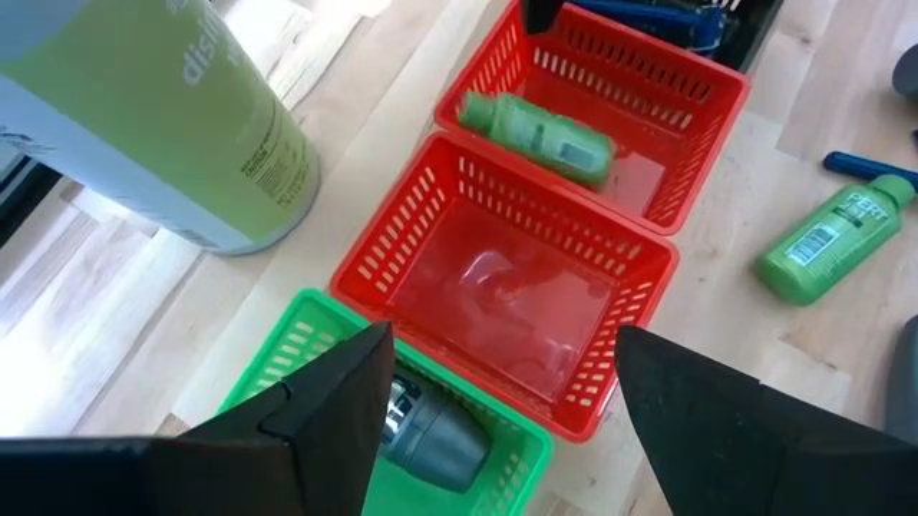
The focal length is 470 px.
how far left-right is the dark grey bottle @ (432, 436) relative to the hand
left: 2.6 cm
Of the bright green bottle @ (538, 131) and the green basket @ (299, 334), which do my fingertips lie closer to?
the green basket
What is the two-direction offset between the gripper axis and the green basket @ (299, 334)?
left: 10.0 cm, down: 6.8 cm
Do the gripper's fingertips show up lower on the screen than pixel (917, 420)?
no
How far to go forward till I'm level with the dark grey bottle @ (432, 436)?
9.4 cm
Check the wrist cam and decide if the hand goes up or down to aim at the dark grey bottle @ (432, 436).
down
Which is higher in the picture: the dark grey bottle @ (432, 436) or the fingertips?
the fingertips
